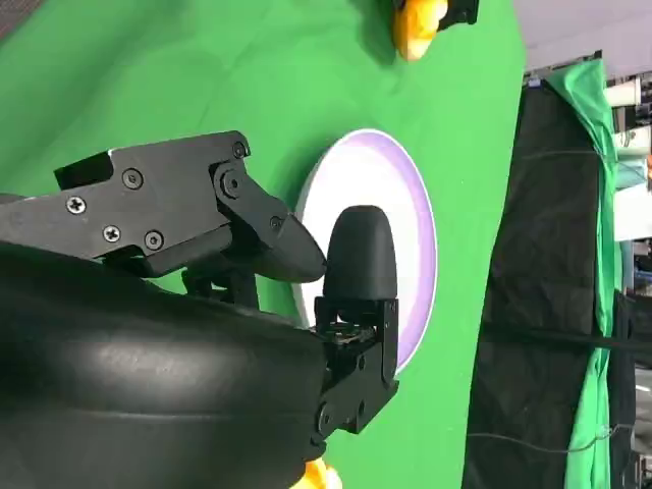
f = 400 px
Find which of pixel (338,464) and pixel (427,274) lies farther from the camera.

Pixel (427,274).

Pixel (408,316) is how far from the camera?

About 37.2cm.

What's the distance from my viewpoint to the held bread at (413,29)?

About 33.9cm.

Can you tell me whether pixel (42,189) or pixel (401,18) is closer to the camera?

Pixel (42,189).

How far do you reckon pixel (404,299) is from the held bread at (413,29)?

About 24.0cm.

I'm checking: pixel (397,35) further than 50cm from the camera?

No.

